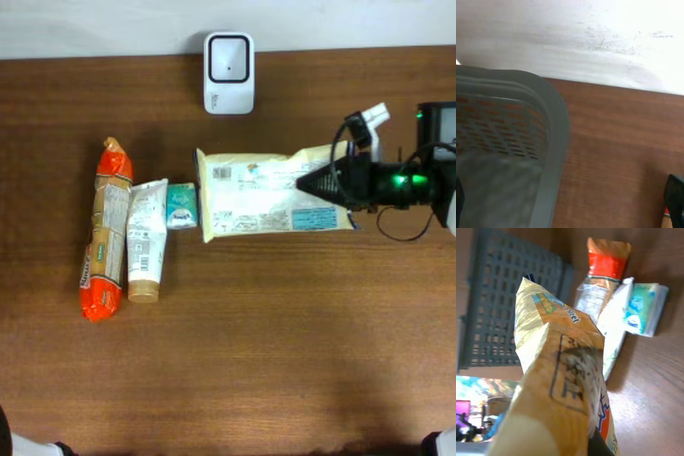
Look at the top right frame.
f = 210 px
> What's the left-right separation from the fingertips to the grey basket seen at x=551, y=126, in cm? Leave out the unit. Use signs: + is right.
-1.2
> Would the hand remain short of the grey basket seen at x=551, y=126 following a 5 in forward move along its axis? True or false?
False
